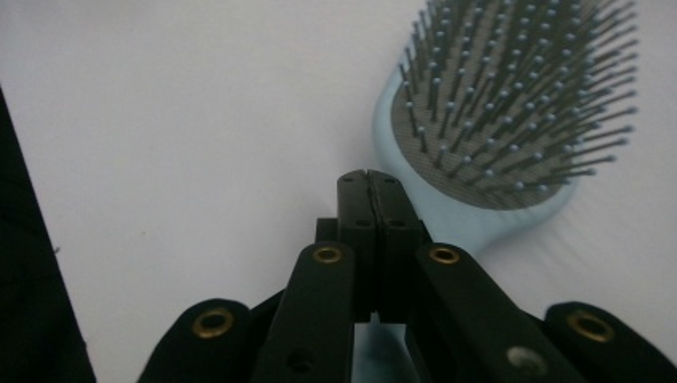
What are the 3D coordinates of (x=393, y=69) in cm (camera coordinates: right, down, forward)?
(2.6, -5.6, 15.9)

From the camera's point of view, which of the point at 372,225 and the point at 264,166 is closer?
the point at 372,225

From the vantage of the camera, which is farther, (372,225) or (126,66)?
(126,66)

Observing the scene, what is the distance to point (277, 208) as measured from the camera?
0.421 feet

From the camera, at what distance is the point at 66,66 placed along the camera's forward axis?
0.557ft

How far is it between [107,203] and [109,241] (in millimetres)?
16

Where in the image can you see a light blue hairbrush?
[510,112]

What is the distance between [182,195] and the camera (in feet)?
0.43

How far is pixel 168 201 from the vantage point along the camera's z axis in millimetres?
131

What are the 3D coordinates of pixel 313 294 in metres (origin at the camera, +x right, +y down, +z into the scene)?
(-0.004, 0.018, 0.062)

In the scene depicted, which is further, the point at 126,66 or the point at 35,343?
the point at 126,66

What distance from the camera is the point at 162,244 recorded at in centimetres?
12.3

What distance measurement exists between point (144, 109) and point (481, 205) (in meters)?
0.14

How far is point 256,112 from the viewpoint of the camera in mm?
150

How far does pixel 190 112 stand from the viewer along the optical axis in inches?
5.99

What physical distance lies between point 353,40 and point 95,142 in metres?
0.12

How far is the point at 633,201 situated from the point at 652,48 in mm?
87

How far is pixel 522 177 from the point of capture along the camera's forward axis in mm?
95
